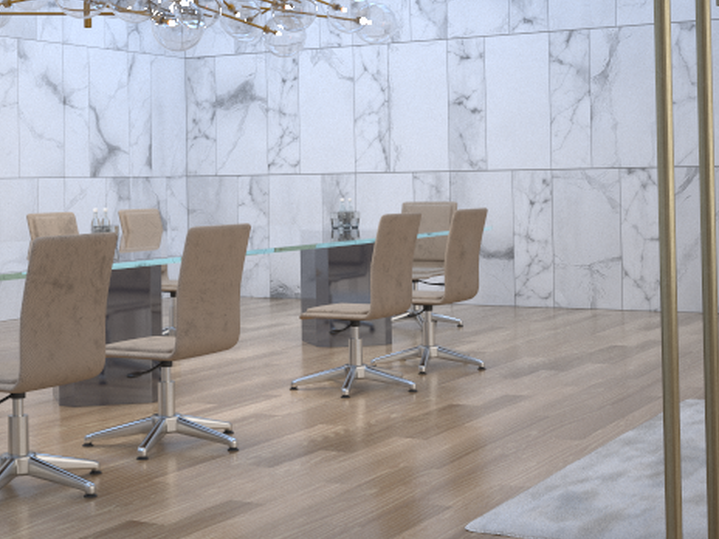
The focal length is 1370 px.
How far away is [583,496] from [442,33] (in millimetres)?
8380

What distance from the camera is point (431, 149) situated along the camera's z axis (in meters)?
13.1

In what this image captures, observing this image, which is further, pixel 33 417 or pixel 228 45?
pixel 228 45

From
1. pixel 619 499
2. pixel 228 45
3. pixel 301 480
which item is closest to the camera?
pixel 619 499

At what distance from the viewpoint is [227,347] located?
247 inches

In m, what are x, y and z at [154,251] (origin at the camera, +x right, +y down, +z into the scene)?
(-1.05, -0.09, 6.98)

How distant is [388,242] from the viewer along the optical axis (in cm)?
761

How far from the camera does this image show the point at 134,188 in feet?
44.5

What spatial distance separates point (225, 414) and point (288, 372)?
5.03 ft

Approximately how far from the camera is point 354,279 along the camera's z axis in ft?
32.3

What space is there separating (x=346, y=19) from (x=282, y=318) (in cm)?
382

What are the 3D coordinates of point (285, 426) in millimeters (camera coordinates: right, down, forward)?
(-358, 753, 6702)

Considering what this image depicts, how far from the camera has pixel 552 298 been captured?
41.4ft

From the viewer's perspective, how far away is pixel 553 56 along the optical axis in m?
12.4

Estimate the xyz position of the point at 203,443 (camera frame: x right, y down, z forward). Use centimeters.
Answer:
(-71, 79, 629)

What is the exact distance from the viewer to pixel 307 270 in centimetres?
1003

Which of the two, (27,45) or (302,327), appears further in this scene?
(27,45)

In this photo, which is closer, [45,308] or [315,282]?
[45,308]

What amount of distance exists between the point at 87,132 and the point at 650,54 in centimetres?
522

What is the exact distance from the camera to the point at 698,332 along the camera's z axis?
10.6 meters

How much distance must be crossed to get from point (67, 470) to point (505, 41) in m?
7.94

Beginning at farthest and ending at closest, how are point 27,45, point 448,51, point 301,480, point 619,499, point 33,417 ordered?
point 448,51 > point 27,45 > point 33,417 > point 301,480 > point 619,499

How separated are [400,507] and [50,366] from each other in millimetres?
1398
